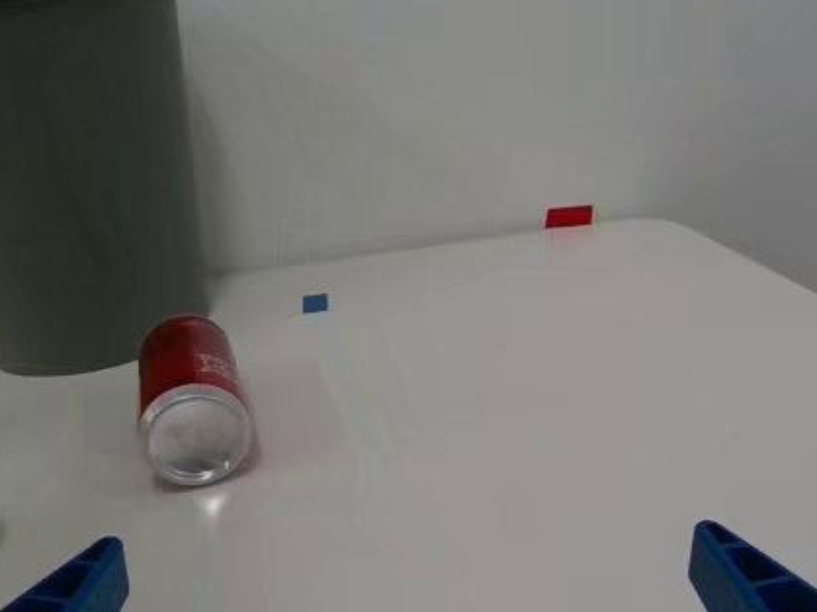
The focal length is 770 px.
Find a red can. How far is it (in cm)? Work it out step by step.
Position in the image: (192, 403)
Endpoints: (139, 415), (241, 385)
Apparent size = sqrt((241 - 139)**2 + (415 - 385)**2) = 106 px
Real size ~ 5.0 cm
Distance from the camera = focal length * real size / apparent size = 770 * 5.0 / 106 = 36.3 cm
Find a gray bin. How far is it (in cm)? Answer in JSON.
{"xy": [69, 200], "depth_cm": 46.4}
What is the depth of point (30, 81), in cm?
42.5
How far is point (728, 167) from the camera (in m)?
0.714
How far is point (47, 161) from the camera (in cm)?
44.9
